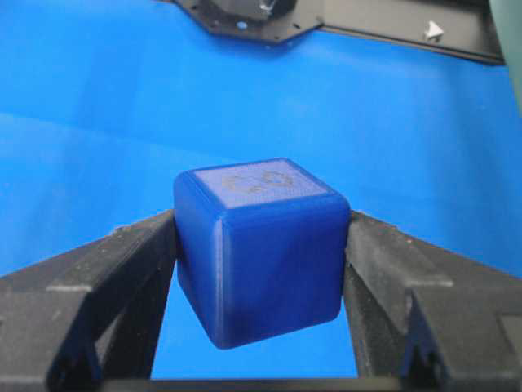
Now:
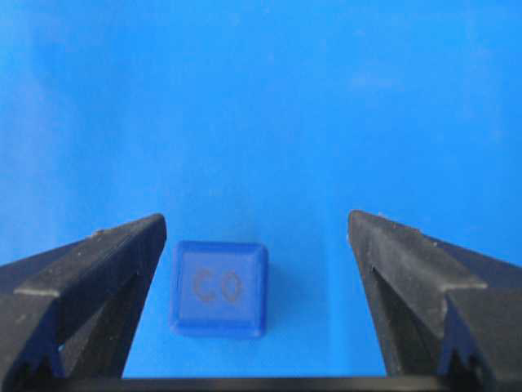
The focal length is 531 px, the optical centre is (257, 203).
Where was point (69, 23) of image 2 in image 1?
[86, 153]
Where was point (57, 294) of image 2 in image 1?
on the gripper
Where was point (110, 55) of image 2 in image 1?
[108, 174]
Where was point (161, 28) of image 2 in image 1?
[140, 164]
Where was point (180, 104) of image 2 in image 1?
[145, 206]
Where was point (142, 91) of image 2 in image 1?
[124, 196]
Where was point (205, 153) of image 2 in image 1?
hidden
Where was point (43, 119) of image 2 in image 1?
[61, 202]
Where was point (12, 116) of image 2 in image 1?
[42, 197]
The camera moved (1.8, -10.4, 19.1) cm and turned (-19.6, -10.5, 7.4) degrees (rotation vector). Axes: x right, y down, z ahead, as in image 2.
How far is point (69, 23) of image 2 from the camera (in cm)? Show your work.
Match in image 1: (86, 153)
Lens distortion: small
Corrected for the turn = (86, 153) rotated by (19.6, 10.5, -7.4) degrees = (162, -19)
Shift in x = 162 - 69 = 93 px
Pixels from centre = 162 - 257 = -95 px
Depth = (focal length * move right - pixels from centre * move ahead) / shift = (531 * 1.8 - (-95) * 19.1) / 93 = (955.8 - (-1814.5)) / 93 = 2770.3 / 93 = 29.8 cm
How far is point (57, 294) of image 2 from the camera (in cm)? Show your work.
Match in image 1: it moves with the camera, so can't triangulate
Depth by eye ≈ 9.3 cm
